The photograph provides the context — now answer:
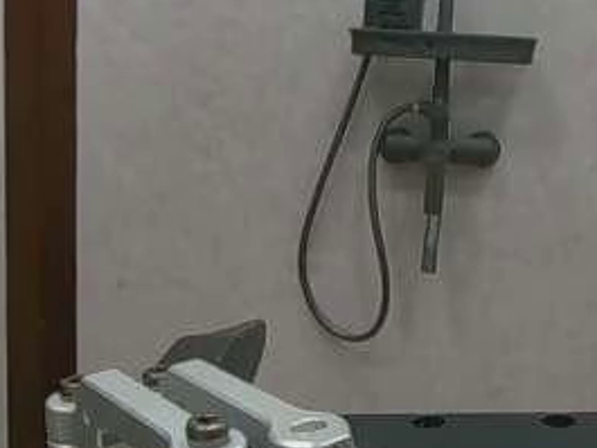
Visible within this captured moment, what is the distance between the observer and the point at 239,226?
154.0cm

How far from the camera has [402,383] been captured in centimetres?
154.2

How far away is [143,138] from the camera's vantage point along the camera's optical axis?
1542 mm

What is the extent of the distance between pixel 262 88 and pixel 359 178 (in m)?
0.219

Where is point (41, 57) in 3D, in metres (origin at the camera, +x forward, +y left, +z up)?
(0.685, 0.189, 0.125)

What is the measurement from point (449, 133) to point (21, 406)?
0.891 m

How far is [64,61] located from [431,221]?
807mm

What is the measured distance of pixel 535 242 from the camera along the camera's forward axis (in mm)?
1451

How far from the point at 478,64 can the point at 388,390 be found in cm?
57.5

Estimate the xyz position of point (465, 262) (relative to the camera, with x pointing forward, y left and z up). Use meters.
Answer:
(1.480, -0.279, -0.064)

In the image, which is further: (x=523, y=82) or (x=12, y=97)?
(x=523, y=82)

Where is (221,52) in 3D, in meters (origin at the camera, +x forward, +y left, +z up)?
(1.488, 0.125, 0.284)

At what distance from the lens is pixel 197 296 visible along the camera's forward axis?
5.178 feet

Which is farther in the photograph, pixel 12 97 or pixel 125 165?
pixel 125 165

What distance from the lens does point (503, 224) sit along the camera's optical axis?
4.774 ft

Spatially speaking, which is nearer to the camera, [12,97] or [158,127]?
[12,97]

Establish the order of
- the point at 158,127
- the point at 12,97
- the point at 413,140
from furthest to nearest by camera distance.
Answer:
the point at 158,127
the point at 413,140
the point at 12,97

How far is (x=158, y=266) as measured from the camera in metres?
1.581

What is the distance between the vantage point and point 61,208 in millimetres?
720

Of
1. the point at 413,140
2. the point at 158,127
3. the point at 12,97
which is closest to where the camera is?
the point at 12,97

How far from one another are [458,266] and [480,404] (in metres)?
0.243

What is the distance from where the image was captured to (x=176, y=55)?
1503mm

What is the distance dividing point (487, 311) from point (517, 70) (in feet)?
1.333
